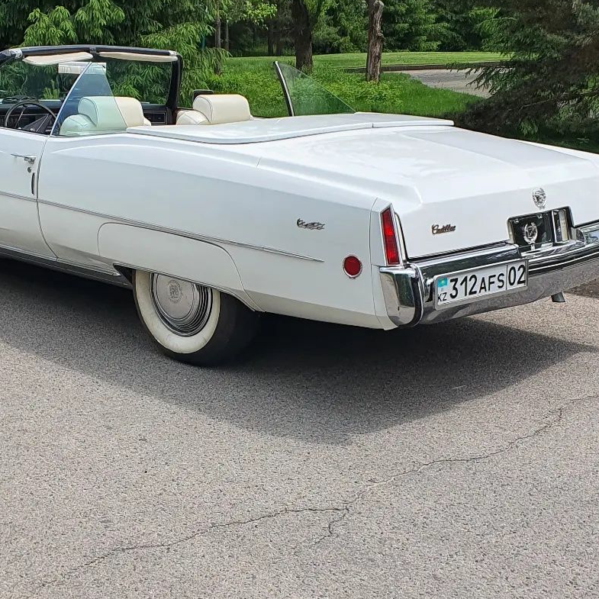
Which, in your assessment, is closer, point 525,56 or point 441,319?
point 441,319

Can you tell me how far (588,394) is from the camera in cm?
511

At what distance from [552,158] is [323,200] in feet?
4.75

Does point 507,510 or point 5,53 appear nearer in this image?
point 507,510

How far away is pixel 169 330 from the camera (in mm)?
5449

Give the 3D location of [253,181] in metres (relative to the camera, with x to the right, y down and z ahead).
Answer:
(-0.19, -0.50, 4.83)

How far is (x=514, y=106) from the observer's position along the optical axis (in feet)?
54.1

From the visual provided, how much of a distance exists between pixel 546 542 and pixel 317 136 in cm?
250

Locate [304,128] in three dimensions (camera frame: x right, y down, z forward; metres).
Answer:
(0.02, -0.85, 5.70)

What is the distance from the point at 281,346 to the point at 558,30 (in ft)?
31.8

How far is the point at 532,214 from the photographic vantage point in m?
5.06

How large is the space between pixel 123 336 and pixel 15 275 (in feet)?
5.06

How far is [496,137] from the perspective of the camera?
5954 mm

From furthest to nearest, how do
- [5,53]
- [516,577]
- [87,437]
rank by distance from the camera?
1. [5,53]
2. [87,437]
3. [516,577]

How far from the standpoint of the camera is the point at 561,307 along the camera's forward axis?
6.65 metres

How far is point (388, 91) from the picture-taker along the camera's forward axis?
26.9m

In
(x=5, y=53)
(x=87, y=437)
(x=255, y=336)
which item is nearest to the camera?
(x=87, y=437)

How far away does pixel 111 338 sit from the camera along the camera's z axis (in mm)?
5820

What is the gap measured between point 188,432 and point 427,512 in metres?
1.12

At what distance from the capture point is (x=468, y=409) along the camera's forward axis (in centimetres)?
487

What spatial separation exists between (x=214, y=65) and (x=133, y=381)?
51.0ft

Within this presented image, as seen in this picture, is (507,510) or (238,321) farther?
(238,321)

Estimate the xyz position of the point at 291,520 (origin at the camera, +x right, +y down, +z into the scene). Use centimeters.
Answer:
(-3, 72, 375)
